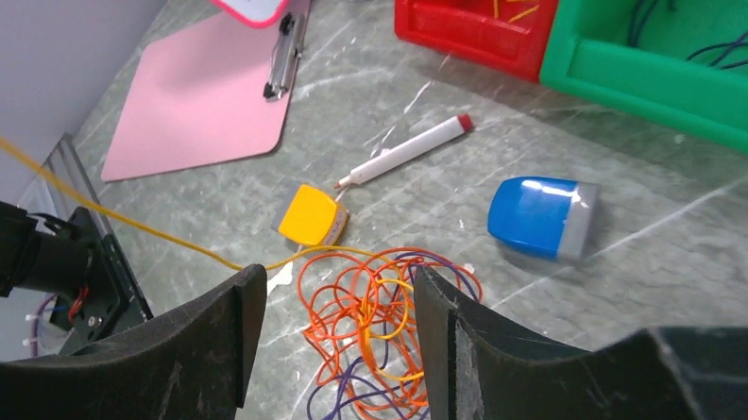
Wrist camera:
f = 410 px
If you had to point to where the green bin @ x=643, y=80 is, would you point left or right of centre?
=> right
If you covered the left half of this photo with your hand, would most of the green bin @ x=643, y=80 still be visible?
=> yes
